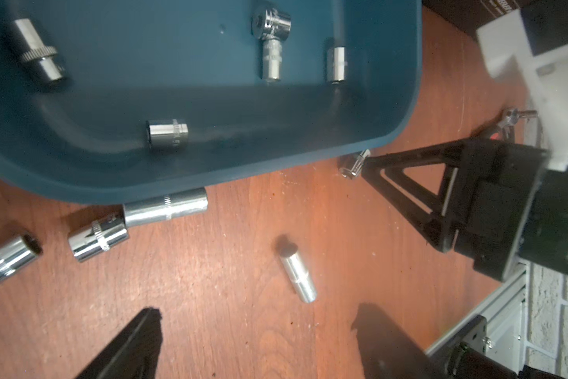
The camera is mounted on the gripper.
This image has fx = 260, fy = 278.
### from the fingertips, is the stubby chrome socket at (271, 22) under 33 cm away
Yes

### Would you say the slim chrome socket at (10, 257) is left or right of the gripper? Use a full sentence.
From the hand's current position, the slim chrome socket at (10, 257) is to the left.

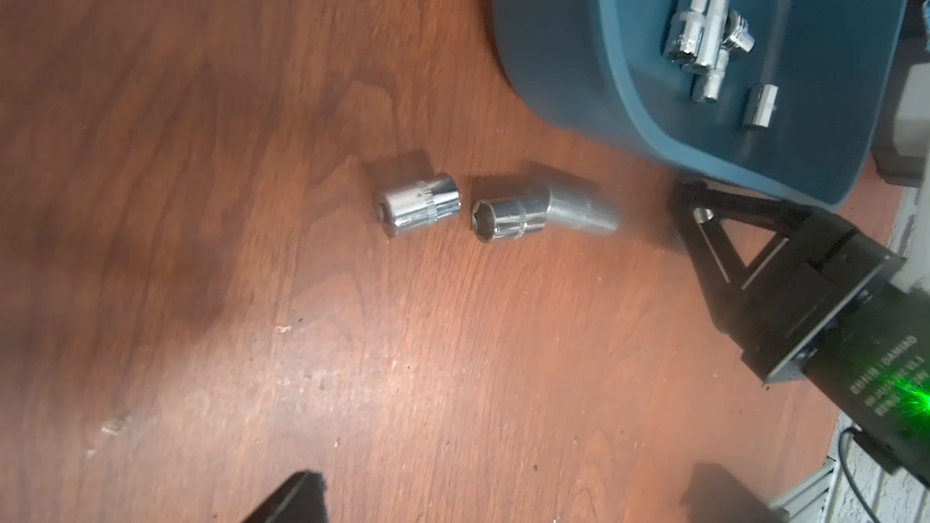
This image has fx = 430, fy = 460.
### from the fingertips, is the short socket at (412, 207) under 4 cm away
No

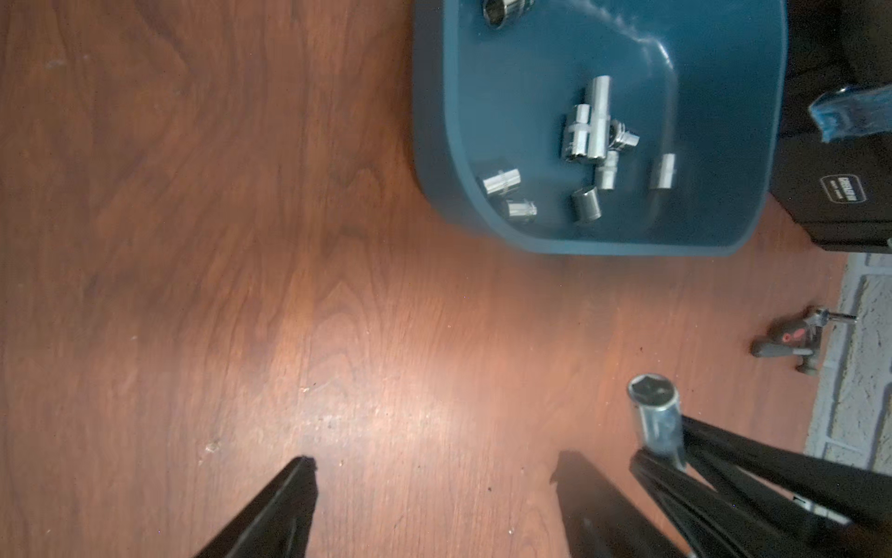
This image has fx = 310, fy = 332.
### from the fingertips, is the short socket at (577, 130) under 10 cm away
No

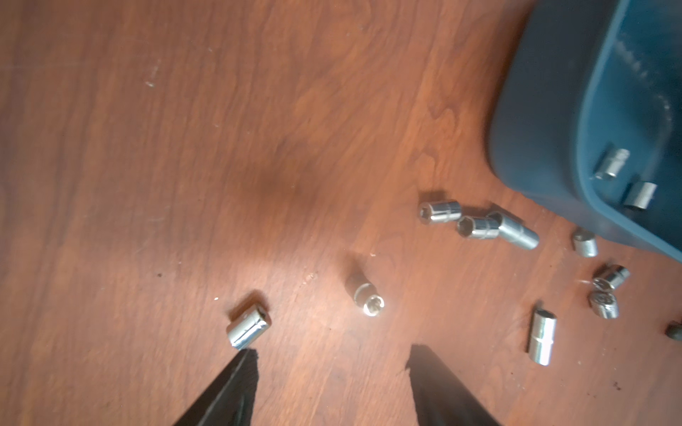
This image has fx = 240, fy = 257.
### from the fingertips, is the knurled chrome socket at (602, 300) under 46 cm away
Yes

